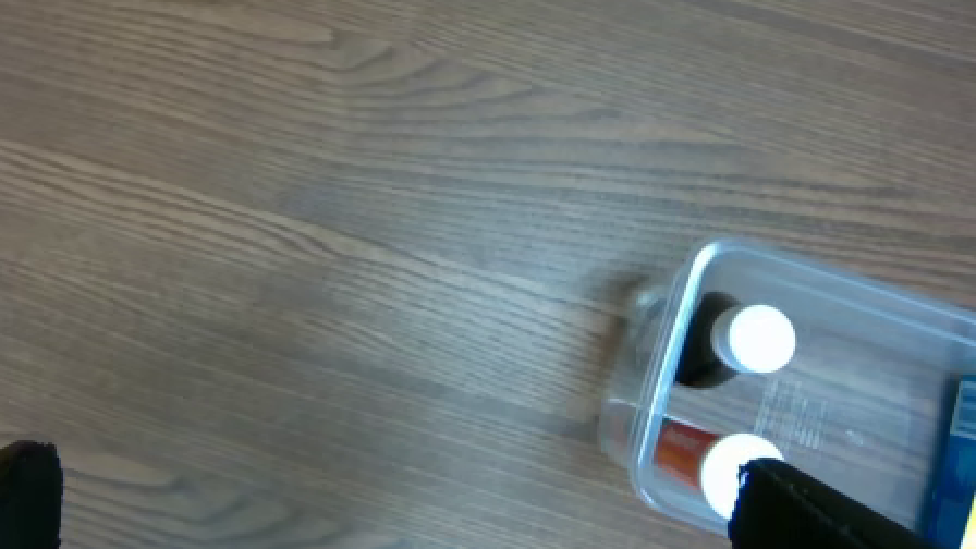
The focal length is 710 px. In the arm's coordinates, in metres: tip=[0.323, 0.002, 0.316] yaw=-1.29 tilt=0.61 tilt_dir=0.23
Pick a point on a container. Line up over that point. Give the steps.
Container: at (850, 406)
Where the gripper would land: (370, 374)
Error right in the image ≈ 0.289 m
Error up in the image ≈ -0.017 m
Image right, in the arm's axes = (cos(yaw), sin(yaw)) = (cos(-1.29), sin(-1.29)) = (0.277, -0.961)
Image up, in the arm's axes = (-sin(yaw), cos(yaw)) = (0.961, 0.277)
Move = error right * image right + error up * image up = 0.289 * (0.277, -0.961) + (-0.017) * (0.961, 0.277) = (0.064, -0.282) m
Goal = tip + move = (0.323, 0.002) + (0.064, -0.282) = (0.387, -0.280) m
Distance to move = sqrt(0.064^2 + (-0.282)^2) = 0.289 m
Lined up before the move (within 0.02 m)? 0.289 >= 0.02, so no
